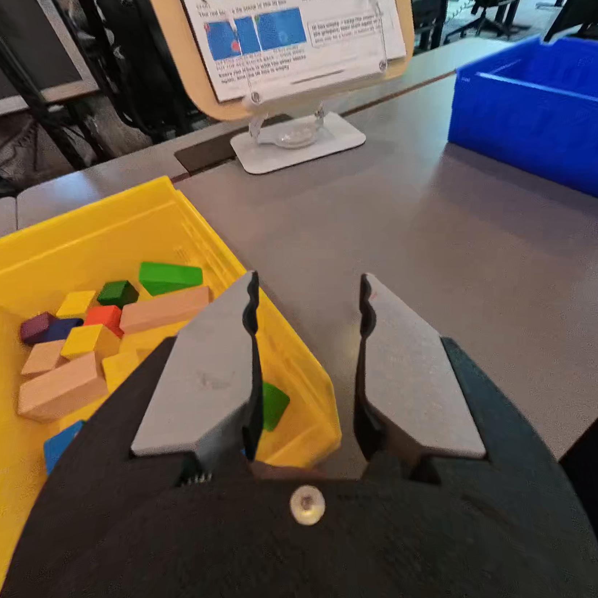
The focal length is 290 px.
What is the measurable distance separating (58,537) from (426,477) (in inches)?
2.67

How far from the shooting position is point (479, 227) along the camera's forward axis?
354 millimetres

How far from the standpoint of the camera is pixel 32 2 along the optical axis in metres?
0.530

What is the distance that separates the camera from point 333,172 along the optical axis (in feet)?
1.545

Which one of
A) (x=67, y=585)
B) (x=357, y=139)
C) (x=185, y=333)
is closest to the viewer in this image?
(x=67, y=585)

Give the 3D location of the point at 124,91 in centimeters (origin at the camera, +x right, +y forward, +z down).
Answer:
(-85.5, 148.5, -102.5)

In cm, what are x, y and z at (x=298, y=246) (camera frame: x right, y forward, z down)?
(0.1, 37.0, -6.7)

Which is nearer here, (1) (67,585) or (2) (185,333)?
(1) (67,585)

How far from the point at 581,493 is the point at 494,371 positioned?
0.420ft

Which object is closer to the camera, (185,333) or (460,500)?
(460,500)

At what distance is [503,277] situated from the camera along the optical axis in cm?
30.2

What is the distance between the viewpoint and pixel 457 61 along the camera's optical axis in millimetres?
730

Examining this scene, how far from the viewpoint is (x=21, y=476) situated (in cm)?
21.2

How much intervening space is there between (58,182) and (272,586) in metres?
0.716

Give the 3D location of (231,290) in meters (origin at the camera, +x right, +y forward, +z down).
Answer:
(-0.026, 0.117, -0.003)

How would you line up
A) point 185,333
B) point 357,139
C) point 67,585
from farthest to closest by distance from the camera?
point 357,139 → point 185,333 → point 67,585

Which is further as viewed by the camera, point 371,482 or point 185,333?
point 185,333

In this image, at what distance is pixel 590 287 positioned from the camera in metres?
0.281

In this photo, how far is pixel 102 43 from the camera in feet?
4.343

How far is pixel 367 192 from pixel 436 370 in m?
0.395

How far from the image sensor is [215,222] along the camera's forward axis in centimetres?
42.3

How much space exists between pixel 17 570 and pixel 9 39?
0.849 meters

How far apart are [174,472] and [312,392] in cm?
12.8
